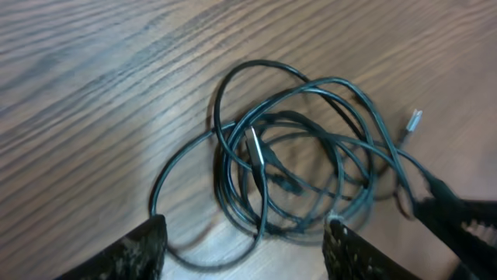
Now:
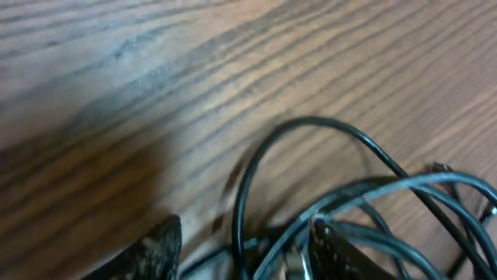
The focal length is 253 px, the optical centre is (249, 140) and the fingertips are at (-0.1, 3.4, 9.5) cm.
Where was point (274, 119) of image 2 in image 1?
[237, 61]
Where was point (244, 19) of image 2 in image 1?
[213, 3]
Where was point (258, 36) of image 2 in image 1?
[223, 13]
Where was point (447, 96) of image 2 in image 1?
[367, 48]
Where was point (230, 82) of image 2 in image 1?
[207, 40]
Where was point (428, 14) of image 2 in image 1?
out of view
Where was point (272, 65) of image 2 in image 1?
[233, 30]
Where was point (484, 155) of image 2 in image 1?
[406, 91]
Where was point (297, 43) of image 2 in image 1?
[247, 16]
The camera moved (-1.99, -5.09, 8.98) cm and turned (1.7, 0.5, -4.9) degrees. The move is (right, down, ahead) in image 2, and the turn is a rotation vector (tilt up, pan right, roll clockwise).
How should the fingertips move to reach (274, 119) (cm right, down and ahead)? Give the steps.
Same point in image 1: (237, 61)
Lens distortion: small
With the camera's turn undone = (237, 61) rotated by (-1.7, -0.5, 4.9) degrees = (241, 68)
Parallax in y = 68 - 119 = -51 px
Pixels from centre = 68 - 140 = -72 px
Depth = (focal length * move down - pixels from centre * move ahead) / parallax = (253 * (-5.09) - (-72) * 8.98) / (-51) = (-1287.77 - (-646.56)) / (-51) = -641.21 / (-51) = 12.6 cm
Right of the camera = (x - centre x) * depth / focal length = (274 - 249) * 12.6 / 253 = 1.2 cm
Down from the camera = (y - centre y) * depth / focal length = (119 - 140) * 12.6 / 253 = -1.0 cm
Offset = (right, down, depth) - fingertips = (1.2, -1.0, 12.6) - (-0.1, 3.4, 9.5) = (1.3, -4.4, 3.1) cm
Between the fingers? no
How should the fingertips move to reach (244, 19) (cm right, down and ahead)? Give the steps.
Same point in image 1: (213, 3)
Lens distortion: small, but the point shifts too little to triangulate reliably
Depth by eye ~ 11.9 cm
Right of the camera = (x - centre x) * depth / focal length = (244 - 249) * 11.9 / 253 = -0.2 cm
Down from the camera = (y - centre y) * depth / focal length = (19 - 140) * 11.9 / 253 = -5.7 cm
Offset = (right, down, depth) - fingertips = (-0.2, -5.7, 11.9) - (-0.1, 3.4, 9.5) = (-0.1, -9.1, 2.4) cm
Between the fingers? no
